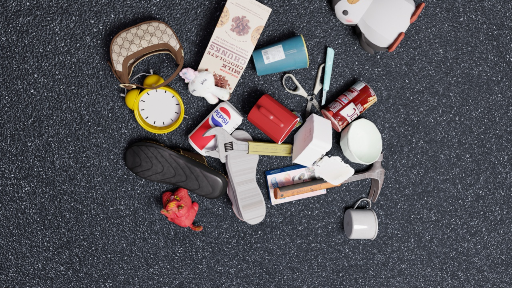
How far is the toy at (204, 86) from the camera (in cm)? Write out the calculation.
Endpoints: (183, 68), (217, 102)
True span ≈ 11.1 cm
Span in pixels = √((217 - 183)² + (102 - 68)²) = 48 px
Focal length ≈ 370 px
Distance from the camera = focal length × true span / span in pixels = 370 × 11.1 / 48 = 85.6 cm
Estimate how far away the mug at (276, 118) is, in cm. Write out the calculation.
Endpoints: (255, 104), (290, 132)
True span ≈ 10.7 cm
Span in pixels = √((290 - 255)² + (132 - 104)²) = 45 px
Distance from the camera = focal length × true span / span in pixels = 370 × 10.7 / 45 = 88.0 cm
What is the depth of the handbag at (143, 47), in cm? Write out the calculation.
Endpoints: (109, 54), (183, 54)
True span ≈ 16.3 cm
Span in pixels = 183 - 109 = 74 px
Distance from the camera = focal length × true span / span in pixels = 370 × 16.3 / 74 = 81.5 cm
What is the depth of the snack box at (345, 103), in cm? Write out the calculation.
Endpoints: (330, 120), (371, 88)
True span ≈ 13.1 cm
Span in pixels = √((371 - 330)² + (120 - 88)²) = 52 px
Distance from the camera = focal length × true span / span in pixels = 370 × 13.1 / 52 = 93.2 cm
